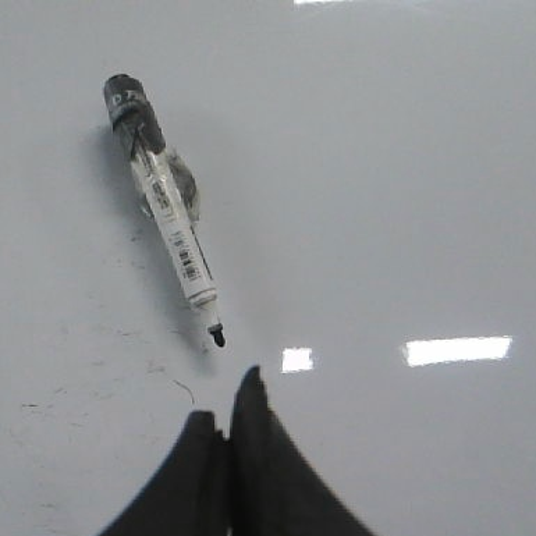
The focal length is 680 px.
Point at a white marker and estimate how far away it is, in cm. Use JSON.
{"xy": [164, 180], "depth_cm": 31.7}
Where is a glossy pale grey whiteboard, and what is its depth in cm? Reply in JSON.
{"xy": [446, 167], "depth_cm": 34.5}
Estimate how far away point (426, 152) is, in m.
0.346
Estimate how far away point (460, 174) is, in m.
0.344
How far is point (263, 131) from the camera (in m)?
0.348
